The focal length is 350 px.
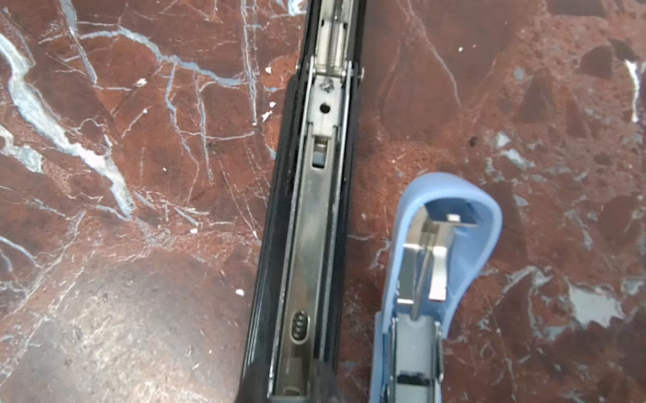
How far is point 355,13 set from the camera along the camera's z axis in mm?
138

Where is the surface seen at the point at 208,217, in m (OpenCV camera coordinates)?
(-0.050, 0.006, 0.147)

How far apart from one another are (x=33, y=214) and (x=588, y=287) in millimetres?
234

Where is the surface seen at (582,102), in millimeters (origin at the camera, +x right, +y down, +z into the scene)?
(113, -42, 168)

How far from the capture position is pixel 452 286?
12.6 centimetres

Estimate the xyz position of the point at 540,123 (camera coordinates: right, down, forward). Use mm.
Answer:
(94, -33, 165)

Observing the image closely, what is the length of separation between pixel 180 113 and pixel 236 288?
76 mm

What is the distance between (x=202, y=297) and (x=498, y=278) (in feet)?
0.400

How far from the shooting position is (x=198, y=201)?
0.147 metres

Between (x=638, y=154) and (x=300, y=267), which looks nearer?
(x=300, y=267)

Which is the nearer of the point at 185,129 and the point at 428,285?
the point at 428,285

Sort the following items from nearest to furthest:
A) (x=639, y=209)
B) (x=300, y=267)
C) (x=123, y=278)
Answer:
1. (x=300, y=267)
2. (x=123, y=278)
3. (x=639, y=209)

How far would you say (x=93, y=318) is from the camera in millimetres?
139

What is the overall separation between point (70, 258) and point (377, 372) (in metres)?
0.132

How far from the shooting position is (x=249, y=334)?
0.466 ft

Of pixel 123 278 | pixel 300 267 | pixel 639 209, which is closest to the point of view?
pixel 300 267

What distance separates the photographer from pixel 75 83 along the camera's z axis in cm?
14.7

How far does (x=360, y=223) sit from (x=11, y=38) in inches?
7.10

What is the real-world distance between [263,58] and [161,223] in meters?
0.082

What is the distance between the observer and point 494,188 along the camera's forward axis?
160 millimetres

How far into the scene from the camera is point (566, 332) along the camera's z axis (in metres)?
0.156

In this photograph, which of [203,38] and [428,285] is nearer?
[428,285]

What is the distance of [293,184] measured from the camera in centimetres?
12.6
